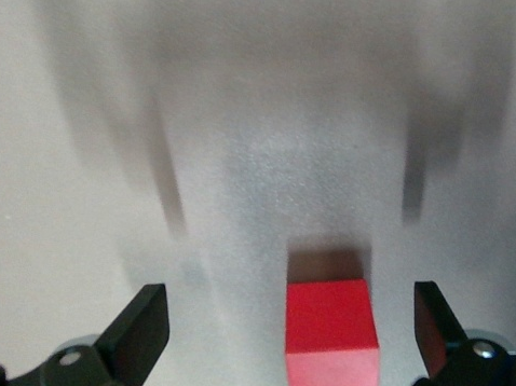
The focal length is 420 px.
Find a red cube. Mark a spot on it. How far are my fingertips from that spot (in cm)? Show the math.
Where the fingertips would meet: pixel (291, 289), depth ≈ 16.4 cm
Red cube: pixel (331, 345), depth ≈ 14.9 cm
Ahead = object depth − fingertip depth = 14.9 − 16.4 = -1.5 cm
Right of the fingertips ≈ 1.6 cm
Down from the fingertips ≈ 1.5 cm
Distance = √(ahead² + right² + down²) = √((-1.5)² + 1.6² + 1.5²) = 2.7 cm
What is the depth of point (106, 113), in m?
0.146
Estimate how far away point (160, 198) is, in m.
0.162
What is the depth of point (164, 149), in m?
0.154
